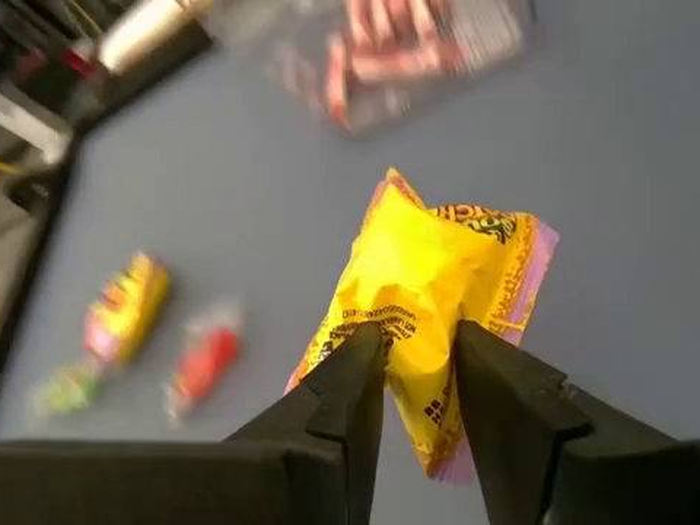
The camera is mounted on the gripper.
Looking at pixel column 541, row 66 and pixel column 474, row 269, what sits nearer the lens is pixel column 474, row 269.
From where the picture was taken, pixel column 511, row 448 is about 7.4 cm away.
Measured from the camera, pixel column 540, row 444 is 6.3 cm away.
